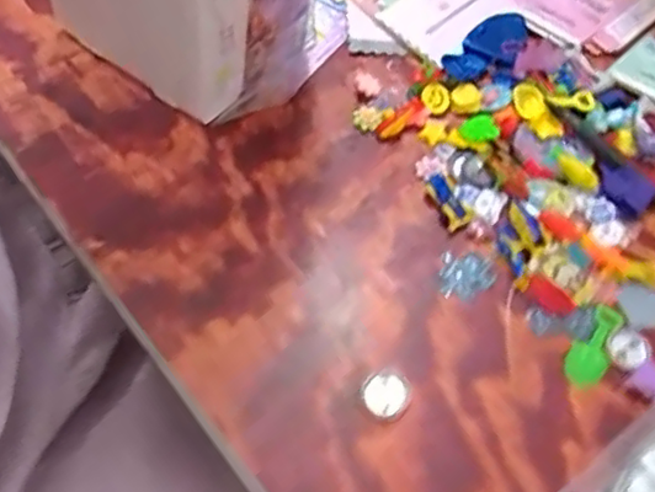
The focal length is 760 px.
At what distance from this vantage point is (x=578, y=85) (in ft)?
1.56

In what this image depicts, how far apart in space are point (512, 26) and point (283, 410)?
12.12 inches

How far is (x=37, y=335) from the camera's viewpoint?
0.44 meters

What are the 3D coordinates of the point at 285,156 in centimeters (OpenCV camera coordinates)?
(-2.5, -5.3, 45.1)

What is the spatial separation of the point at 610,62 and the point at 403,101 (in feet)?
0.49

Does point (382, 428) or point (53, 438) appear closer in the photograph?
point (382, 428)

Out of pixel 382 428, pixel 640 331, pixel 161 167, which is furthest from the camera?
pixel 161 167

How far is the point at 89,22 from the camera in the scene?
1.482ft

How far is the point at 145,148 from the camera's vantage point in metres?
0.44

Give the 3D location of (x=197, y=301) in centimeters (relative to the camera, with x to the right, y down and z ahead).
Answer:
(-6.6, 2.8, 38.9)

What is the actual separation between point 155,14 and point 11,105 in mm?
111

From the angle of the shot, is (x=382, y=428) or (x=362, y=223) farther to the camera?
(x=362, y=223)

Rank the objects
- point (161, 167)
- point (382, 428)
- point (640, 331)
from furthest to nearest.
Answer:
1. point (161, 167)
2. point (640, 331)
3. point (382, 428)

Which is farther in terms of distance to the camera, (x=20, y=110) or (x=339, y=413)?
(x=20, y=110)

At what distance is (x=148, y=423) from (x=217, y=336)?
0.07m

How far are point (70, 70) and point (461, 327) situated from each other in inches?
11.13

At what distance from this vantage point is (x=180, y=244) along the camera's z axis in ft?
1.34

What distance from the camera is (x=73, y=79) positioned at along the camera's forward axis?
46.7 cm

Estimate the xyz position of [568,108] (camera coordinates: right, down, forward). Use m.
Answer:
(0.147, -0.084, 0.463)

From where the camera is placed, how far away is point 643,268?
1.352 ft

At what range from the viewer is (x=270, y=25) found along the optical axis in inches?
17.63

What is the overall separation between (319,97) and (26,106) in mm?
174

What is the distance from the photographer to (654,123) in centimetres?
47.5
